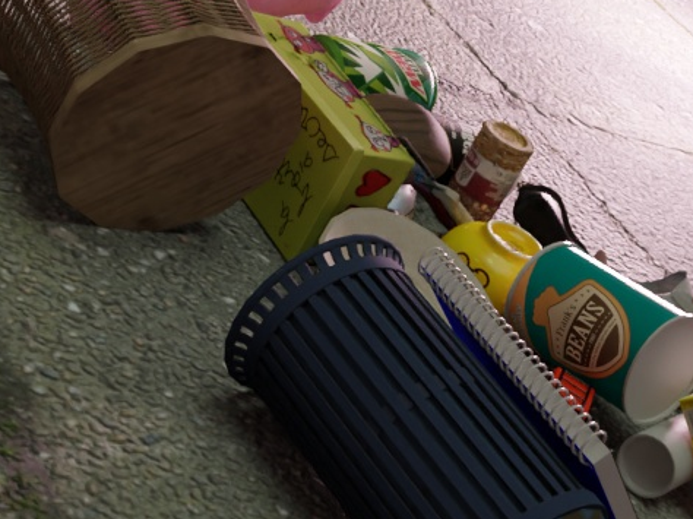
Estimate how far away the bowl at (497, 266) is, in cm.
119.6
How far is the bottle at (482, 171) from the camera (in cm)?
129.5
